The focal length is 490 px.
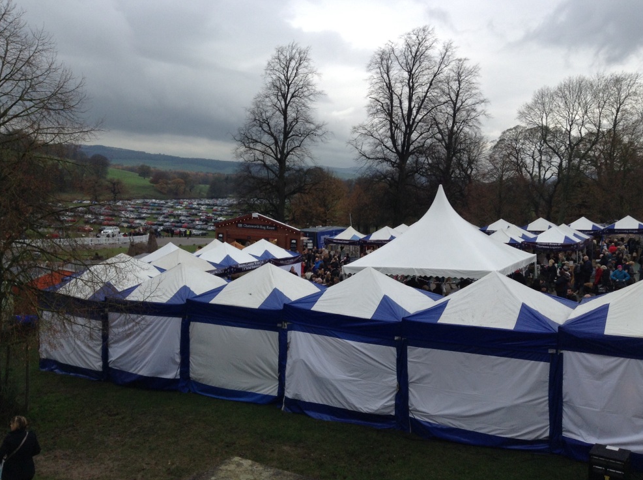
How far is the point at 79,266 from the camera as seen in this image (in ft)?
24.6

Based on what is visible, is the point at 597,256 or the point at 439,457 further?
the point at 597,256

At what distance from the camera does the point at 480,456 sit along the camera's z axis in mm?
6555

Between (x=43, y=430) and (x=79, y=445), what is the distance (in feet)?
3.01

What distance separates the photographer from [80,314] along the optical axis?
946 cm

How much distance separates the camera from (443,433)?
7060 mm

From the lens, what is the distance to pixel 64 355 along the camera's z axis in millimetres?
10392

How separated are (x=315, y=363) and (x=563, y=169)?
4057 centimetres

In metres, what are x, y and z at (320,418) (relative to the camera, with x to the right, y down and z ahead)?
(-0.01, 2.89, 7.89)

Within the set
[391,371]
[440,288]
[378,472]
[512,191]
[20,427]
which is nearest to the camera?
[20,427]

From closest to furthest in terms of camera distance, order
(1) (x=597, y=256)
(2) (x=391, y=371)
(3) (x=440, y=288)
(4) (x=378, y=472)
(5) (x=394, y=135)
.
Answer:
(4) (x=378, y=472) → (2) (x=391, y=371) → (3) (x=440, y=288) → (1) (x=597, y=256) → (5) (x=394, y=135)

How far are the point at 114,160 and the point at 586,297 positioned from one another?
9636 mm

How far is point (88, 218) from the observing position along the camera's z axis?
24.9 feet

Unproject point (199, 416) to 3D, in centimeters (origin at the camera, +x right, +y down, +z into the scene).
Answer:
(-203, 293, 807)

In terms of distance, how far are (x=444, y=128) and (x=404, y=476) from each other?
108ft

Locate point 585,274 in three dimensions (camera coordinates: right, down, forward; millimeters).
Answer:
(9080, 1184, 16734)

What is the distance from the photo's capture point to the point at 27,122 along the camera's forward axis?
7339 mm

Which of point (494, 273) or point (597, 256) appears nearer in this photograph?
point (494, 273)

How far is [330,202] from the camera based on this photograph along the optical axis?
5564cm

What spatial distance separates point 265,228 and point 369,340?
23022 millimetres

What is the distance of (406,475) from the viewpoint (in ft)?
20.0

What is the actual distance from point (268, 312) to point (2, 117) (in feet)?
16.5
